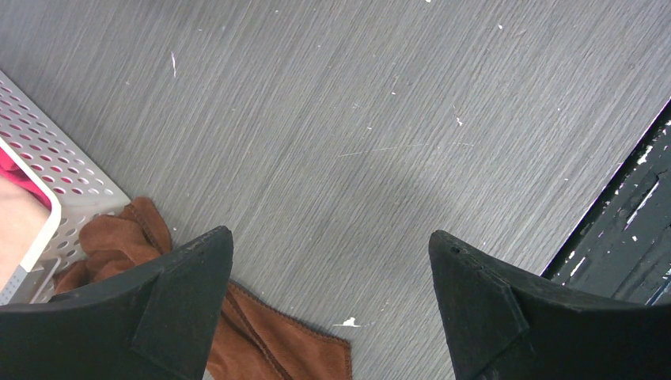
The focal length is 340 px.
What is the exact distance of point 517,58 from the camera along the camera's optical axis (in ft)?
0.858

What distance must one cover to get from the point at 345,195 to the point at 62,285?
0.823 feet

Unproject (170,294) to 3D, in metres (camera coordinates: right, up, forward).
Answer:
(-0.046, -0.028, 0.094)

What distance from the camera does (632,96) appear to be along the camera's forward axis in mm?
245

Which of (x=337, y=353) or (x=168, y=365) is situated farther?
(x=337, y=353)

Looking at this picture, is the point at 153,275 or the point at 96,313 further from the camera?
the point at 153,275

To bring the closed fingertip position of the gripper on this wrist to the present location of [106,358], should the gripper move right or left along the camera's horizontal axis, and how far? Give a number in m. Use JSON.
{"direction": "left", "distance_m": 0.044}

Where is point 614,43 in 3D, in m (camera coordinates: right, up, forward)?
(0.204, 0.109, 0.247)

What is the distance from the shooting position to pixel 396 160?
0.928ft

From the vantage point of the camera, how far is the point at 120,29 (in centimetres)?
34.3

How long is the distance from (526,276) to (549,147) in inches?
8.29

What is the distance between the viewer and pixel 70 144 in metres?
0.343

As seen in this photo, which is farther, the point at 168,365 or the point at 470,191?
the point at 470,191

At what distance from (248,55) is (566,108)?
266mm

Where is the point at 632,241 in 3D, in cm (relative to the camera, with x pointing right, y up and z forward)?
(21.5, -3.5, 24.4)

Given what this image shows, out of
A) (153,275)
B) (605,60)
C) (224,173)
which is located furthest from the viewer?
(224,173)

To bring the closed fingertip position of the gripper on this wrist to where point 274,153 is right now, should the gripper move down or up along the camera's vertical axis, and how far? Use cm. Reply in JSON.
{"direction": "up", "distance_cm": 5.3}

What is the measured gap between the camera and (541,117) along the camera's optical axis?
258mm

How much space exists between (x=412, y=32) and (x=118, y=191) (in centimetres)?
31.1

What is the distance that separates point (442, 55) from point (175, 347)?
26.9 centimetres

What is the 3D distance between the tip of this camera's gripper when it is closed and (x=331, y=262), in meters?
0.153

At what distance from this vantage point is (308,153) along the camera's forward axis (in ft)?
0.983

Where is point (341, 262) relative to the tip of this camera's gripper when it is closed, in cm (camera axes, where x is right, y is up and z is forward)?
(0.8, -4.2, 14.5)

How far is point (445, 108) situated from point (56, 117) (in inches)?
15.62

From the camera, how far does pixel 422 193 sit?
0.279m

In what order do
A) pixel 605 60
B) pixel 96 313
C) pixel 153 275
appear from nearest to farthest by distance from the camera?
pixel 96 313 → pixel 153 275 → pixel 605 60

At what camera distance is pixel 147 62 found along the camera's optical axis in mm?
336
